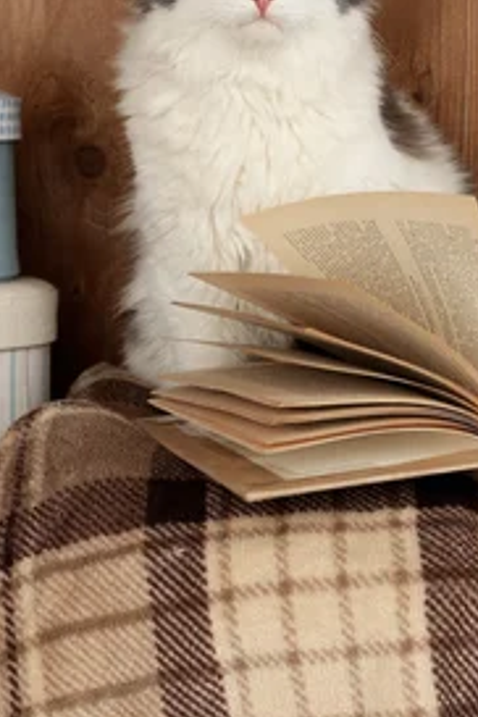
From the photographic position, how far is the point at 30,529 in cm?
101

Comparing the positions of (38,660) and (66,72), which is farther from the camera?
(66,72)

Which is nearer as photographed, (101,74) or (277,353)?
(277,353)

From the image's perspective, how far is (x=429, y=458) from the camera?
0.94 m

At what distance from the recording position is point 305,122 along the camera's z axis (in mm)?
1230

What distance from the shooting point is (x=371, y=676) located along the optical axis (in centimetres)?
93

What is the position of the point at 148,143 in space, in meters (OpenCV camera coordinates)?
(-0.07, -0.16, 1.27)

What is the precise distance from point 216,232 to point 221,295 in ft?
0.16

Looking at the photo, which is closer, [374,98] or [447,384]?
[447,384]

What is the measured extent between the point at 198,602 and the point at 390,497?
13 cm

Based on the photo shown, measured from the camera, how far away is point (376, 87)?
50.0 inches

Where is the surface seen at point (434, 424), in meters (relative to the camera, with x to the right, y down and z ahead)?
(0.11, 0.04, 0.96)

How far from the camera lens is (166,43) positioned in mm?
1243

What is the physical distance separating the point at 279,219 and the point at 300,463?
17 centimetres

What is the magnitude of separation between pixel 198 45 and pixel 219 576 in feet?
1.46

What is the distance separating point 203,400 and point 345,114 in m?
0.30

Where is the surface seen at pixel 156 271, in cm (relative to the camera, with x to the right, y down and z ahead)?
(-6, -7, 127)

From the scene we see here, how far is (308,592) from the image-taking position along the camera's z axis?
945 millimetres

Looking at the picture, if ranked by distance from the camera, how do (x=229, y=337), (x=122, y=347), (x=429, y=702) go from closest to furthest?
(x=429, y=702), (x=229, y=337), (x=122, y=347)

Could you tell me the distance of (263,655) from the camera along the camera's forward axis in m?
0.94

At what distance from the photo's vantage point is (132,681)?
0.95 metres

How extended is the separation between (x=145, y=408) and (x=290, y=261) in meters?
0.22

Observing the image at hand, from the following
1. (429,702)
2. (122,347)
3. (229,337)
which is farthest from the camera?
(122,347)
